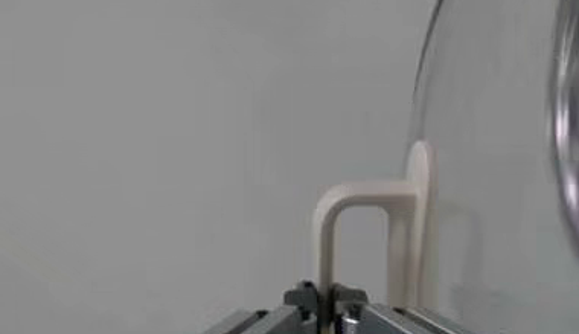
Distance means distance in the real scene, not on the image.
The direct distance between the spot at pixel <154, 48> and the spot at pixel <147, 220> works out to 8 in.
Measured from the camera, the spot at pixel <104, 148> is 22 in away.
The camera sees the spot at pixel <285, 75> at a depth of 21 in.
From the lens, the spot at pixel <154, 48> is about 22 in away.
